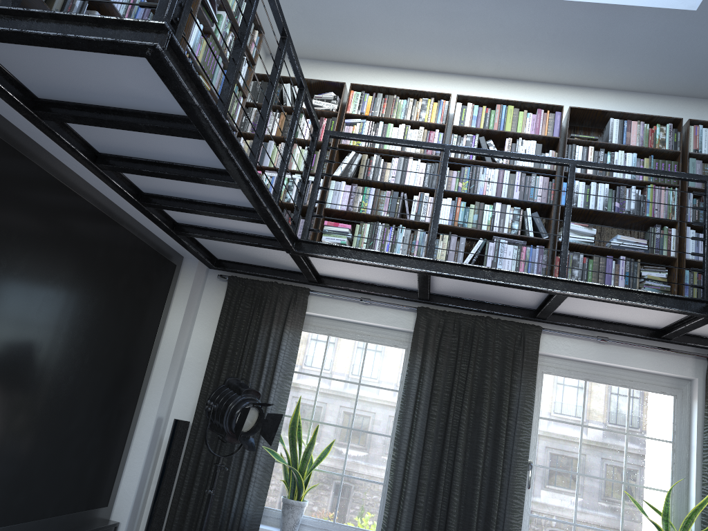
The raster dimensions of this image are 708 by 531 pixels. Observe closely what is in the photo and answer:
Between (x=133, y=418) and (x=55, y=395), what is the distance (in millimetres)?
1033

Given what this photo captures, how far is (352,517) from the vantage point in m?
4.53

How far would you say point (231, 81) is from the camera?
8.72 feet

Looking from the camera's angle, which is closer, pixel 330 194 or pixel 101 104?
pixel 101 104

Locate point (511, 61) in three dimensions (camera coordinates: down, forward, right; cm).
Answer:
(-150, 512, 131)

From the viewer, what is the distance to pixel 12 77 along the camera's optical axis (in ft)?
8.35

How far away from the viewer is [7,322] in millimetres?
3006

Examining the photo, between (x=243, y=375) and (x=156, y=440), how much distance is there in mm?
790

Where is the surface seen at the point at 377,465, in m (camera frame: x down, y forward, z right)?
(1.70, 4.62, 0.18)

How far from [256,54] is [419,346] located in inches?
100

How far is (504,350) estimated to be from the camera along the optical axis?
4.54 meters

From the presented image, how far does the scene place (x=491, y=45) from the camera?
4.97m

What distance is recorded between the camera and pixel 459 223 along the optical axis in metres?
4.73

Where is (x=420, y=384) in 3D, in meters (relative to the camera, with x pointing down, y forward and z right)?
(1.06, 4.53, 0.49)

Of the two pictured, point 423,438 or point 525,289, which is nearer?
point 525,289

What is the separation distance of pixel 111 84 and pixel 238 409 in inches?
87.4

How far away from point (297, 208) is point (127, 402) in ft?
6.02

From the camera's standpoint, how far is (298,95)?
12.4ft

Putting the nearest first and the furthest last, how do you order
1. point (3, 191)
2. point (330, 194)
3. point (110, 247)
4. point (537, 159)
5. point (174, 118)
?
1. point (174, 118)
2. point (3, 191)
3. point (110, 247)
4. point (537, 159)
5. point (330, 194)

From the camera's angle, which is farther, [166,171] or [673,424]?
[673,424]

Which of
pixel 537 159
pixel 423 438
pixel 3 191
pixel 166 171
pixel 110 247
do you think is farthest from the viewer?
pixel 423 438

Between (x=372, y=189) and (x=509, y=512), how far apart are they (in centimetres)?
254

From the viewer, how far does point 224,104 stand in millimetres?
2623
